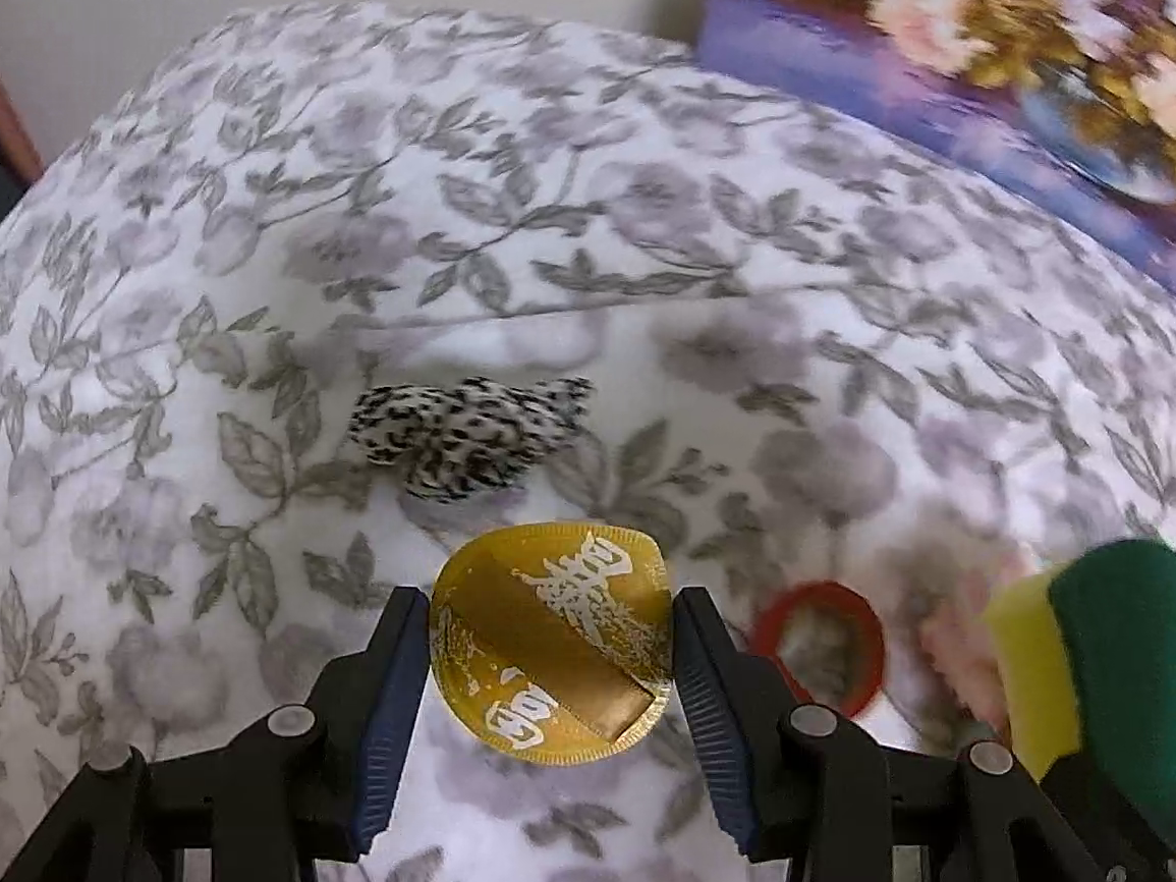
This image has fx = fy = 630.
After applying np.flipud to the image, which would appear higher, the leopard-print scrunchie at (466, 437) or the round gold padded charm at (548, 661)?
a: the round gold padded charm b: the leopard-print scrunchie
a: the round gold padded charm
Suppose you list the objects from nearest to farthest relative to the camera. Is the leopard-print scrunchie at (466, 437) listed earlier than the round gold padded charm at (548, 661)?
a: no b: yes
a: no
